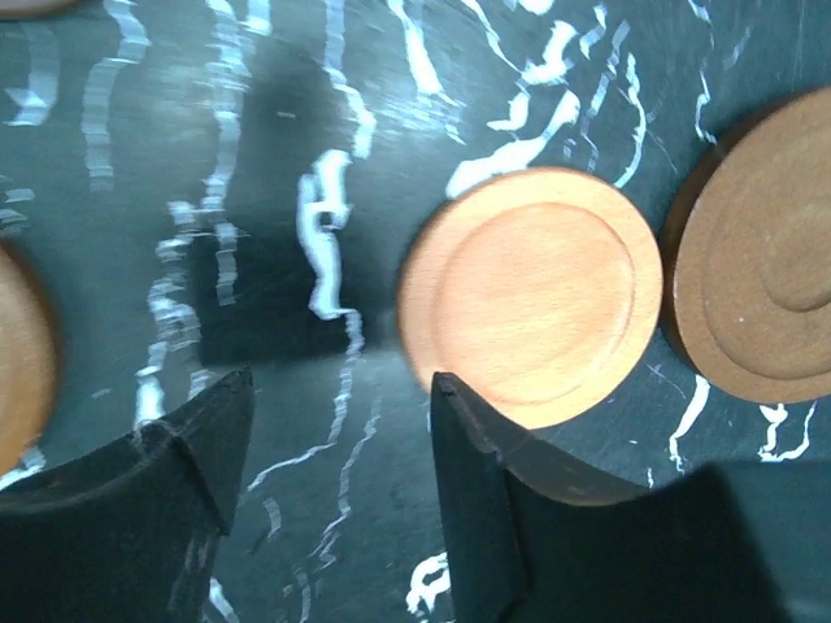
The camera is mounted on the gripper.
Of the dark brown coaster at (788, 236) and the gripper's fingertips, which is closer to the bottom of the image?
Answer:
the gripper's fingertips
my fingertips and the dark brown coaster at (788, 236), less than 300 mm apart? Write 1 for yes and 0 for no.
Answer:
1
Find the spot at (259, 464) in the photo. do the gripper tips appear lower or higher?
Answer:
higher
